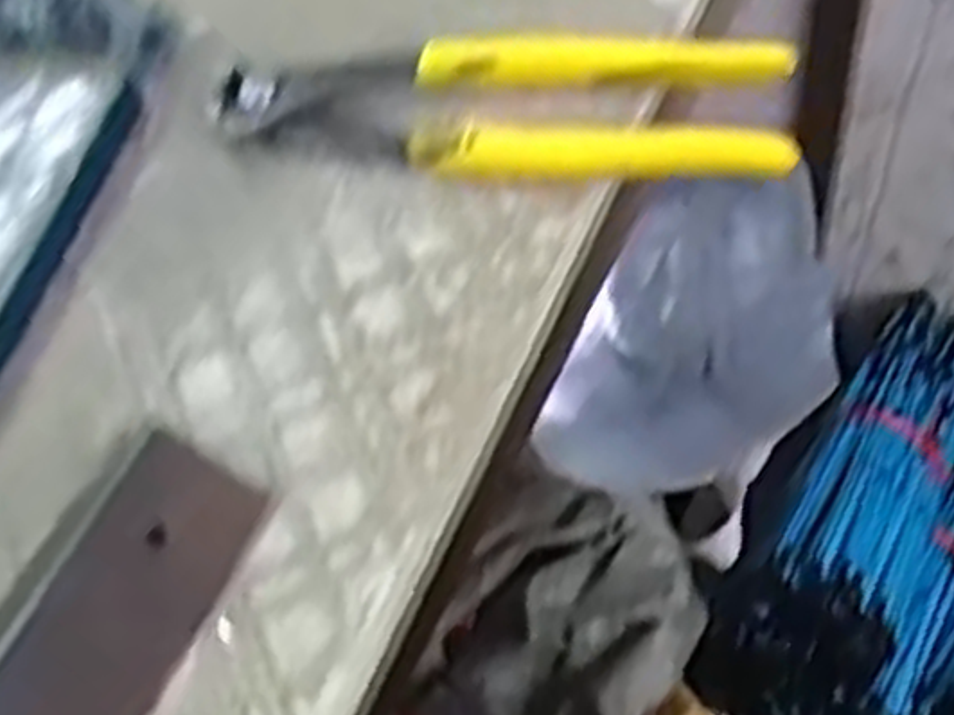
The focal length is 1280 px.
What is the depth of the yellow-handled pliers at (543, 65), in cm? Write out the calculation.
Opposite edges: (225, 75), (792, 75)
Physical size across the line of sight ~ 16.3 cm
Size in the image = 792 - 225 = 567 px
Depth = focal length * physical size / size in the image = 1280 * 16.3 / 567 = 36.8 cm
